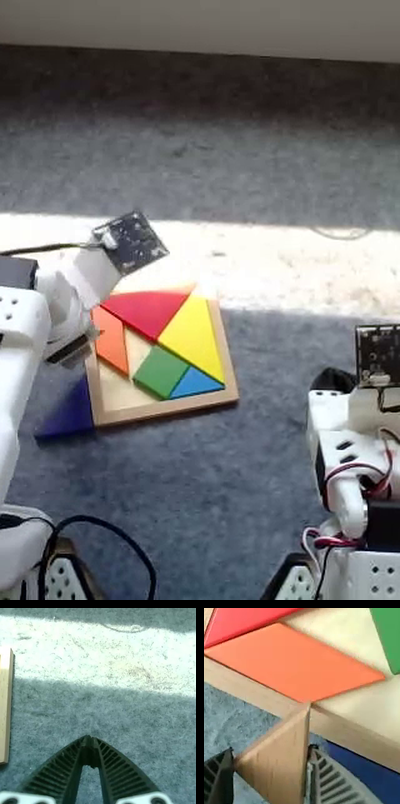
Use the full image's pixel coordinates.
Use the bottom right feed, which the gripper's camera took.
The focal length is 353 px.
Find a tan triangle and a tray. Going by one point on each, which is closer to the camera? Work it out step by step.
Tan triangle: at (279, 771), depth ~ 11.6 cm
Tray: at (244, 681), depth ~ 15.2 cm
Depths: 11.6 < 15.2
Closer to the camera: tan triangle
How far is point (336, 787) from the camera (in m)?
0.10
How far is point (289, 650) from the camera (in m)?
0.14
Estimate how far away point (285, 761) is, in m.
0.11
